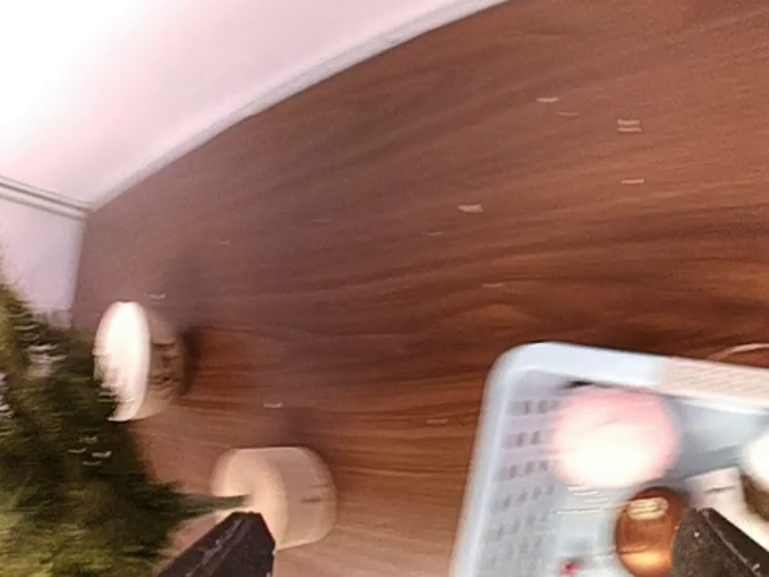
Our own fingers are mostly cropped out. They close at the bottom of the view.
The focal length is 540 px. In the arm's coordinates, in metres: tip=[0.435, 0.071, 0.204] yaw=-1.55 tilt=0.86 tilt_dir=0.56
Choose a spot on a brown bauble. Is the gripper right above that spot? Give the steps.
Brown bauble: pixel (651, 516)
Going straight down, the gripper lands at: (654, 465)
Offset right in the image ≈ 0.000 m
Offset up in the image ≈ -0.023 m
Image right, in the arm's axes = (cos(yaw), sin(yaw)) = (cos(-1.55), sin(-1.55)) = (0.021, -1.000)
Image up, in the arm's axes = (-sin(yaw), cos(yaw)) = (1.000, 0.021)
Move = offset right · image right + offset up · image up = 0.000 · (0.021, -1.000) + (-0.023) · (1.000, 0.021) = (-0.023, 0.000) m
New position = tip + move = (0.435, 0.071) + (-0.023, 0.000) = (0.412, 0.071) m
Distance to move = √((-0.023)² + 0.000²) = 0.023 m
Lined up (within 0.02 m)? 0.023 ≥ 0.02, so no
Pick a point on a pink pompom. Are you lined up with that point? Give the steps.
Pink pompom: pixel (616, 440)
Going straight down, the gripper lands at: (654, 465)
Offset right in the image ≈ -0.015 m
Offset up in the image ≈ 0.014 m
Image right, in the arm's axes = (cos(yaw), sin(yaw)) = (cos(-1.55), sin(-1.55)) = (0.021, -1.000)
Image up, in the arm's axes = (-sin(yaw), cos(yaw)) = (1.000, 0.021)
Move = offset right · image right + offset up · image up = -0.015 · (0.021, -1.000) + 0.014 · (1.000, 0.021) = (0.014, 0.015) m
New position = tip + move = (0.435, 0.071) + (0.014, 0.015) = (0.449, 0.086) m
Distance to move = √(0.014² + 0.015²) = 0.021 m
Lined up (within 0.02 m)? 0.021 ≥ 0.02, so no
